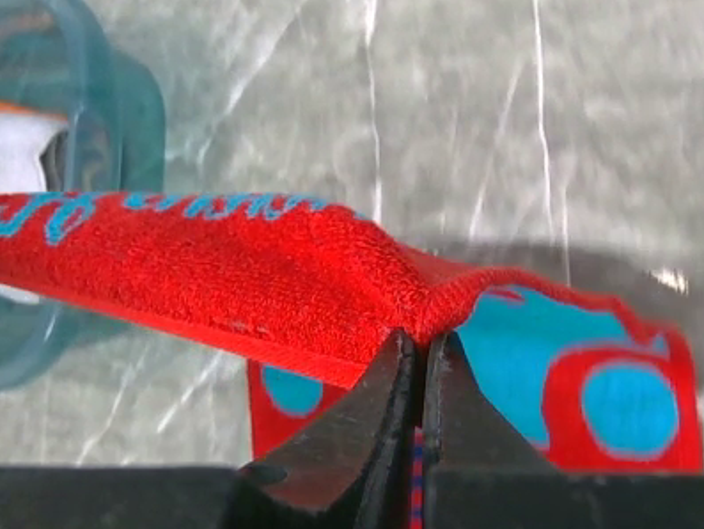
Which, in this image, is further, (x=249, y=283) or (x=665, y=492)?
(x=249, y=283)

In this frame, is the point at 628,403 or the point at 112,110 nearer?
the point at 628,403

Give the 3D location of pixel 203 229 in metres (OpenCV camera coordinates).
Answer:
(-0.041, -0.010, 0.205)

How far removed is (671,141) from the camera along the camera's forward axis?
29.7 cm

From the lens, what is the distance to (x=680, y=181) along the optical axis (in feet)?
0.96

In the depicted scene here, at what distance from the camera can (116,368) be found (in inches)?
19.94

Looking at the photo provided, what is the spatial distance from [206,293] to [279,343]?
0.088 ft

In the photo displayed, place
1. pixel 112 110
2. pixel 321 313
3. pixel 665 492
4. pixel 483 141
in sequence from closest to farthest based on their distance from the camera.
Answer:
1. pixel 665 492
2. pixel 321 313
3. pixel 483 141
4. pixel 112 110

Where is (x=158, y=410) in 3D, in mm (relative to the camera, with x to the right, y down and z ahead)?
(-125, 96, 479)

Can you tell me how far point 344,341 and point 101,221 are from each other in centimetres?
11.1

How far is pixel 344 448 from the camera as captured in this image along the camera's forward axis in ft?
0.28

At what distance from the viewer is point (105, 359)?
514 mm

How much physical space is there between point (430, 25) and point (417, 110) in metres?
0.05

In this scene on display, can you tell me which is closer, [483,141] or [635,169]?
[635,169]

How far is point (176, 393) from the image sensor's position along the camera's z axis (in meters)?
0.47

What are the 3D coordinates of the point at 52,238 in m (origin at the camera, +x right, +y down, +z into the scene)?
(-0.096, -0.008, 0.241)

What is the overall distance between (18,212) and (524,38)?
238 millimetres

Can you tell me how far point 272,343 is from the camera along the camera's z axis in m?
0.18

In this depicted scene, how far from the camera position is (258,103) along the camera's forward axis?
1.456 ft

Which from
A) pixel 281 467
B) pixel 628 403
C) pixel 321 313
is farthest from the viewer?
pixel 628 403

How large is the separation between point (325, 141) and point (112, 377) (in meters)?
0.23

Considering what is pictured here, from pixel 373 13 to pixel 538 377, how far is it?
0.732ft

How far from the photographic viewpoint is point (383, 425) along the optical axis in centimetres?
9.2
